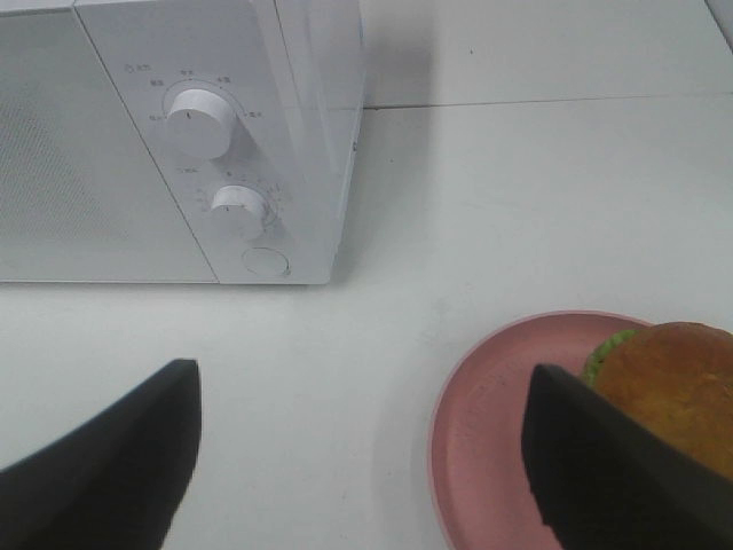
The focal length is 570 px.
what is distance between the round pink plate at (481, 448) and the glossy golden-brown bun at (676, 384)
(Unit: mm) 134 mm
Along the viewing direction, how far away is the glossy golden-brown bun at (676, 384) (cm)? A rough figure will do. 28 cm
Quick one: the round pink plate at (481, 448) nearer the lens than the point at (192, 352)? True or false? true
